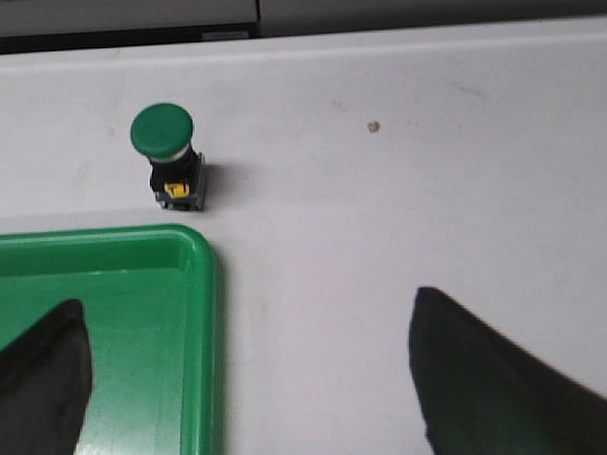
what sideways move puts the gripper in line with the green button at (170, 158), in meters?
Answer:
left by 0.048 metres
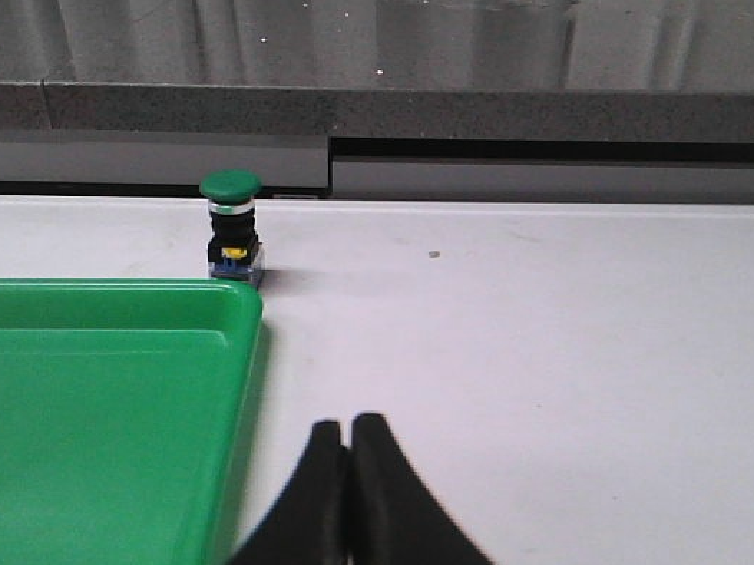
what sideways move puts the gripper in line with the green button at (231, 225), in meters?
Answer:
left by 0.076 metres
